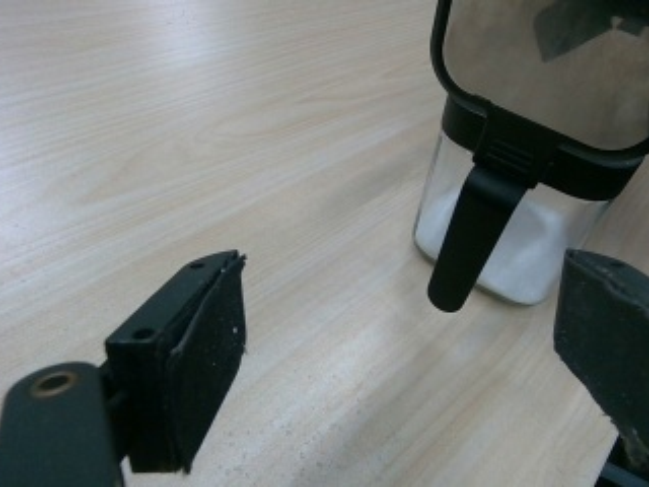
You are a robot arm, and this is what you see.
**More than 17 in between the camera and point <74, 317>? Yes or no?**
no

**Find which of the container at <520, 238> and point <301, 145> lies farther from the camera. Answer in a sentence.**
Of the container at <520, 238> and point <301, 145>, the more remote from the camera is point <301, 145>.

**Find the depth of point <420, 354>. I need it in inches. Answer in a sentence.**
The distance between the lens and point <420, 354> is 7.0 in.

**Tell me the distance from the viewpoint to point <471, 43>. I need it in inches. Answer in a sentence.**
Point <471, 43> sits 5.0 in from the camera.

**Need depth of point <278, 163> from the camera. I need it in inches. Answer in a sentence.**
Point <278, 163> sits 10.5 in from the camera.

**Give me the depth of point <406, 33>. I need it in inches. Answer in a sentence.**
Point <406, 33> sits 17.8 in from the camera.

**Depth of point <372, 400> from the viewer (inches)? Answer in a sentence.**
The z-distance from the camera to point <372, 400> is 6.5 in.

